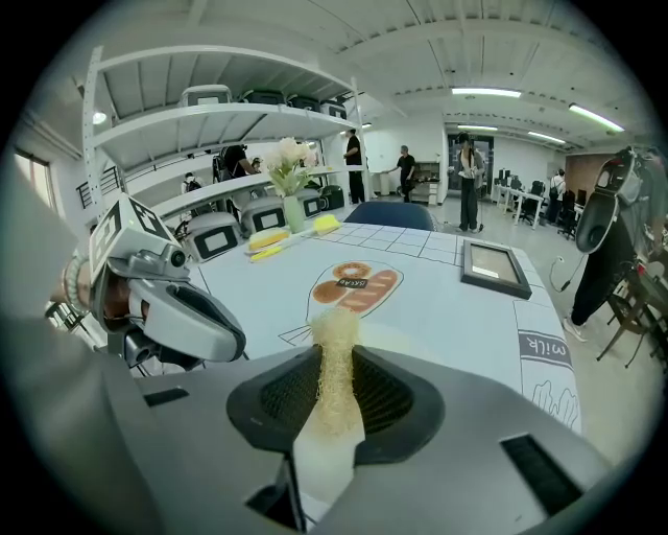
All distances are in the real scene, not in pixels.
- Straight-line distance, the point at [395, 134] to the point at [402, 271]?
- 5283 millimetres
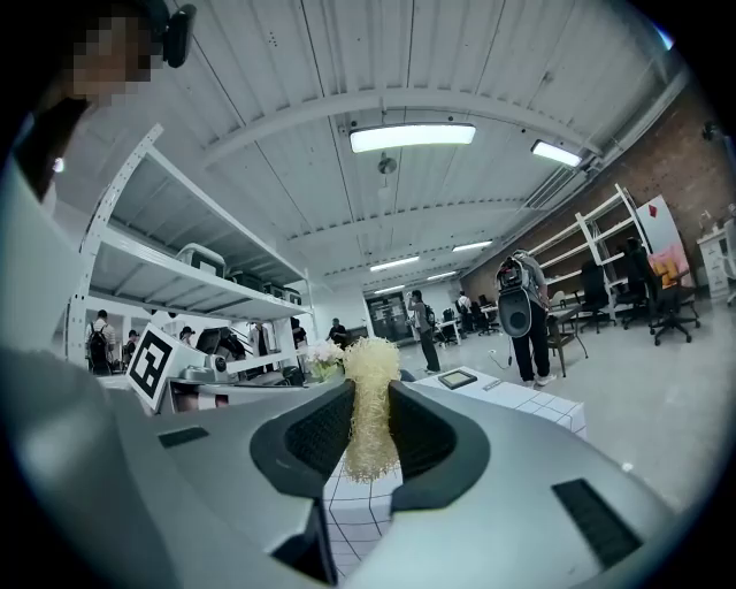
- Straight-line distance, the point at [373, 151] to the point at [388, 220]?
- 1335 millimetres
